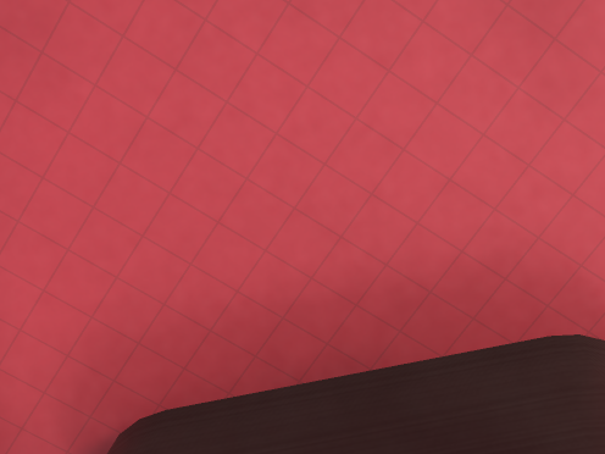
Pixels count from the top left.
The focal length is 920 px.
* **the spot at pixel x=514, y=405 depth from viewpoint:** 15.4 centimetres
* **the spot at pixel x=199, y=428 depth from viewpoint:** 17.3 centimetres
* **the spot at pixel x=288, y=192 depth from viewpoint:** 16.4 centimetres
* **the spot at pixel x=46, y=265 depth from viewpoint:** 17.3 centimetres
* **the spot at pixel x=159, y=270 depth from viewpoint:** 17.2 centimetres
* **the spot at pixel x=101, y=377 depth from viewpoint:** 18.1 centimetres
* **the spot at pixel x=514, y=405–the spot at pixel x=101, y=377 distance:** 7.9 centimetres
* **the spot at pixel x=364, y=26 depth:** 15.2 centimetres
